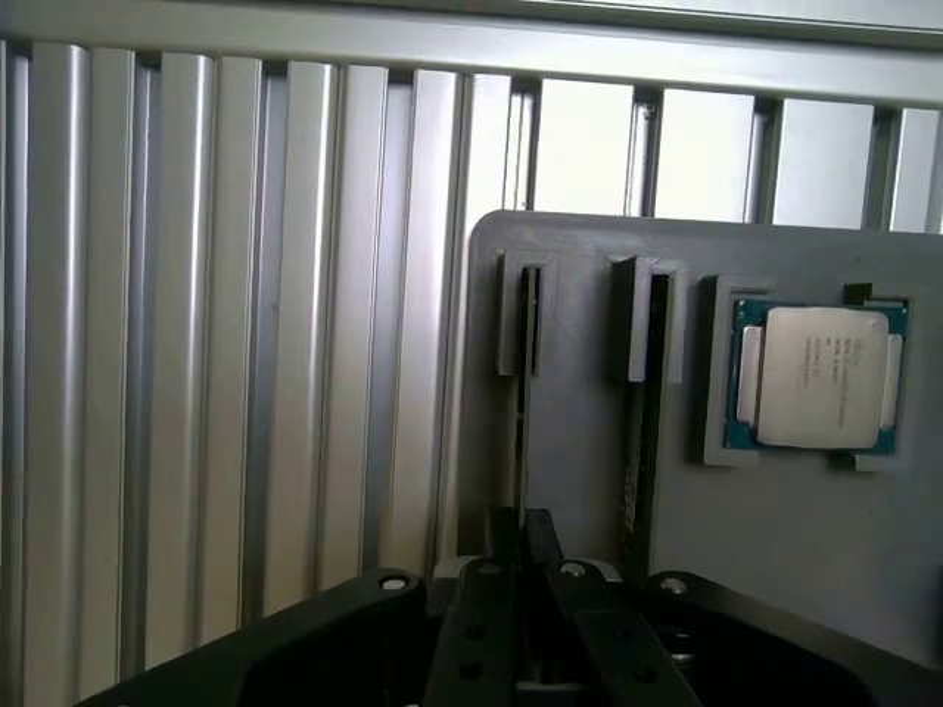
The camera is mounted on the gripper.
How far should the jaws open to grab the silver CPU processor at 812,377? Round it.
0.05m
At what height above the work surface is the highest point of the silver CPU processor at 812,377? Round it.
0.02m
